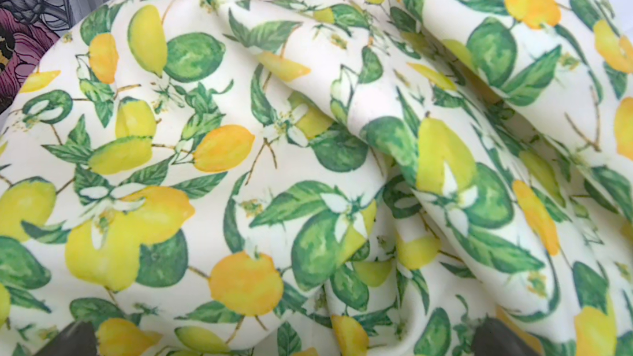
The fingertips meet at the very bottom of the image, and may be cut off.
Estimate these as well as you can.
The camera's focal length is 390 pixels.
In this image, the yellow-green lemon-print cloth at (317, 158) sits on the gripper's right.
Pointing the TCP at the yellow-green lemon-print cloth means moving it in the image up.
The approach-axis offset between the TCP and the yellow-green lemon-print cloth is 5.0 centimeters.
